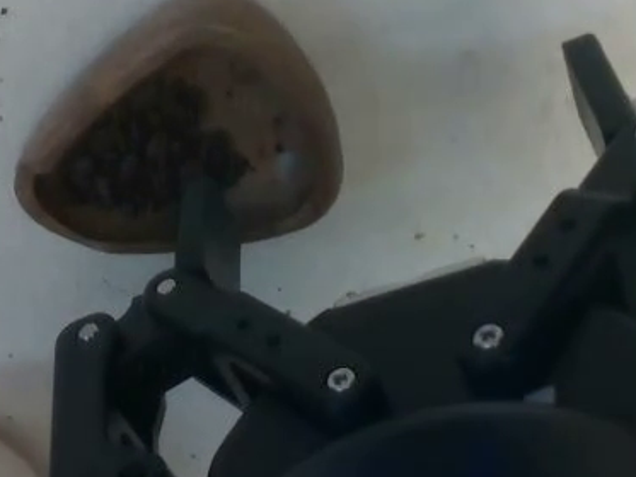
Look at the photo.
1. the surface at [108, 31] further than 67 cm from cam
1. No
2. Yes
1. No
2. the surface at [12, 205] further than 70 cm from cam
1. Yes
2. No
2. No
3. the surface at [277, 99] further than 20 cm from cam
1. No
2. Yes
2. Yes
4. the surface at [26, 176] further than 20 cm from cam
1. Yes
2. No
1. Yes
5. the surface at [176, 26] further than 20 cm from cam
1. Yes
2. No
1. Yes
6. the surface at [239, 75] further than 20 cm from cam
1. No
2. Yes
2. Yes
7. Does the surface at [52, 46] fall at a range of less than 40 cm from the camera?
1. No
2. Yes
2. Yes
8. Length of the straight line joining the surface at [108, 31] and the surface at [52, 46]?
1. 3.4 cm
2. 13.2 cm
3. 1.7 cm
4. 6.7 cm
3. 1.7 cm
